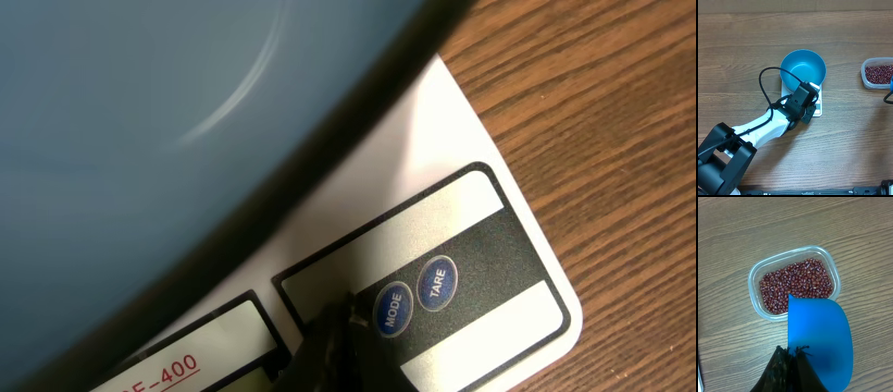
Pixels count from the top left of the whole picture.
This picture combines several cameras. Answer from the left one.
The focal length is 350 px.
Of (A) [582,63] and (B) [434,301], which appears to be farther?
(A) [582,63]

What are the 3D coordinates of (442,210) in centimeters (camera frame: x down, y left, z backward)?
(0.4, -2.6, -9.8)

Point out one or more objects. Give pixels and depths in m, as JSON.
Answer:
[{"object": "TARE button", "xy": [435, 282], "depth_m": 0.098}, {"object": "MODE button", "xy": [392, 310], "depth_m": 0.098}]

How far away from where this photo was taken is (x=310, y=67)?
112 mm

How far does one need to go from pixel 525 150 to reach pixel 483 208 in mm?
38

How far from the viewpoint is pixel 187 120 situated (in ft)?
0.35

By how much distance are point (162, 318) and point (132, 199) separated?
0.04m

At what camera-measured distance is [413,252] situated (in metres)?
0.10

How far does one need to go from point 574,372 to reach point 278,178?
113 mm

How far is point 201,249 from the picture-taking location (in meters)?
0.10

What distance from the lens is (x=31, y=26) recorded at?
110 millimetres

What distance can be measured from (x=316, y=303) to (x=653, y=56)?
144 mm

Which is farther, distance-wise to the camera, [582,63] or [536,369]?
[582,63]

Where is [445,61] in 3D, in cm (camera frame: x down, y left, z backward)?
(-4.8, -3.4, -12.5)

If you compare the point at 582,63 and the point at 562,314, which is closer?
the point at 562,314

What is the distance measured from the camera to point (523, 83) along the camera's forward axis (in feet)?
0.41

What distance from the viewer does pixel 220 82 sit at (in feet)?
0.36

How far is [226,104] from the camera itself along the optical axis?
0.11 metres
